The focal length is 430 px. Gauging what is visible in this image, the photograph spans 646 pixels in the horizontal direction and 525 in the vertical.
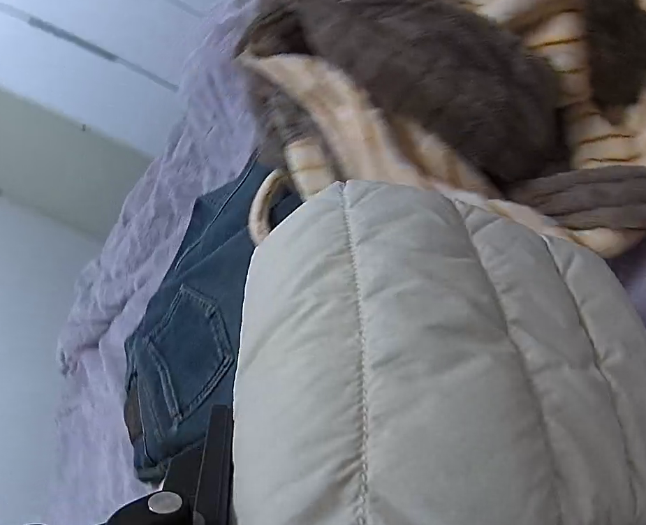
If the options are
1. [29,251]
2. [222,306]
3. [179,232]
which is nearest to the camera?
[222,306]

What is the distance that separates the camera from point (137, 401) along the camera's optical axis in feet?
1.555

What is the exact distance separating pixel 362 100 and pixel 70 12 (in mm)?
1904

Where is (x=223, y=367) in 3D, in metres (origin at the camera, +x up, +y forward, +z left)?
(-0.105, 0.410, 0.098)

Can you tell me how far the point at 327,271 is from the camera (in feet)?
0.314

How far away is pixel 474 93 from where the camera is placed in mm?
207

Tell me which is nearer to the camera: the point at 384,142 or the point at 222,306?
the point at 384,142

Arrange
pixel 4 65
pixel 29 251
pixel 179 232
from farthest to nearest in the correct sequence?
pixel 29 251, pixel 4 65, pixel 179 232

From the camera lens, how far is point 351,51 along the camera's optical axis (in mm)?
242

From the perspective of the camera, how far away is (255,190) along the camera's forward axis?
0.431 meters

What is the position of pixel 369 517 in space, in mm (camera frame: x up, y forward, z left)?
(-40, 59, -9)

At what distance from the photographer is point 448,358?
0.080 meters

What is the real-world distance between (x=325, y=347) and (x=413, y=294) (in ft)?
0.071

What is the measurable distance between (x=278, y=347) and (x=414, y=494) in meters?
0.042

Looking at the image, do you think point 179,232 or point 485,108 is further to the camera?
point 179,232

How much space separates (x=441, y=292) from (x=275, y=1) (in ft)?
0.998

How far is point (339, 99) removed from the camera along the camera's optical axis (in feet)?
0.830

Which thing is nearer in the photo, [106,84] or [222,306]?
[222,306]

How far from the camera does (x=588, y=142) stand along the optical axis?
0.688 feet

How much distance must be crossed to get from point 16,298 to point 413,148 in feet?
7.404

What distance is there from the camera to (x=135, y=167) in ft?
7.427

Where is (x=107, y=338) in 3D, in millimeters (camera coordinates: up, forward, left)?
(-165, 851, 473)

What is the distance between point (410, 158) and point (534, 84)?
0.085 metres
